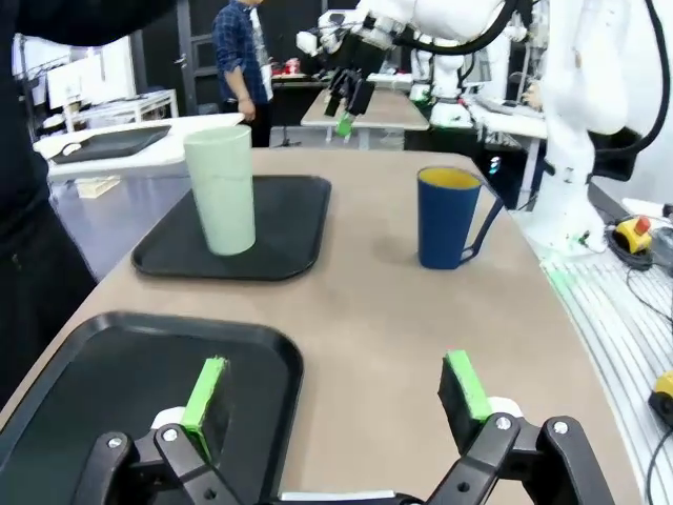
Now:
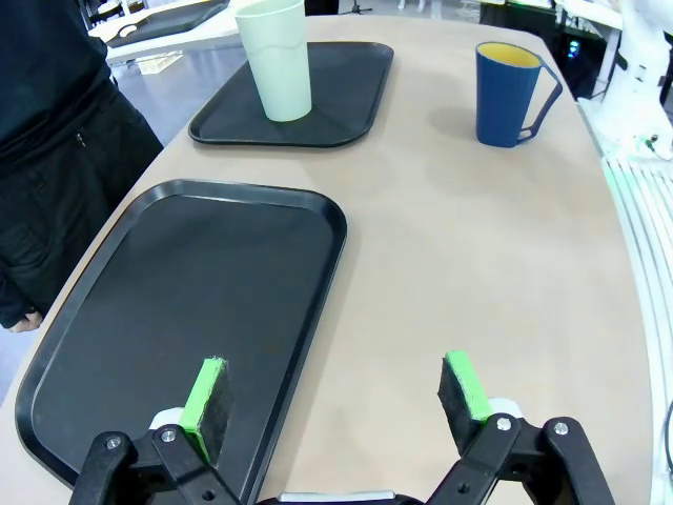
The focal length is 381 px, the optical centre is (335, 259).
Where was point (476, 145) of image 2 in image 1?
[420, 270]
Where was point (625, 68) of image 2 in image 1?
[552, 173]
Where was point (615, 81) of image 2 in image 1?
[544, 187]
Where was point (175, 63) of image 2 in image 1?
[112, 189]
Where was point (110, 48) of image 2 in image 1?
[53, 165]
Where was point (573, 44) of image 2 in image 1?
[494, 160]
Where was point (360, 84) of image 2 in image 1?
[301, 217]
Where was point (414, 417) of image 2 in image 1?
out of view
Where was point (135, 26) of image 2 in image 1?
[78, 145]
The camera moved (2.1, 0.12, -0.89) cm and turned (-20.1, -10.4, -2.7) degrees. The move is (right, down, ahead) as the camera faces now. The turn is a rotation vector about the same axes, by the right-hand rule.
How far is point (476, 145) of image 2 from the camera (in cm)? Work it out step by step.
In image 1: (420, 270)
Lens distortion: too large to triangulate
Depth ≈ 43.8 cm
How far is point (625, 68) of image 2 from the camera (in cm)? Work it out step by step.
In image 1: (552, 173)
Lens distortion: too large to triangulate
Depth ≈ 52.8 cm
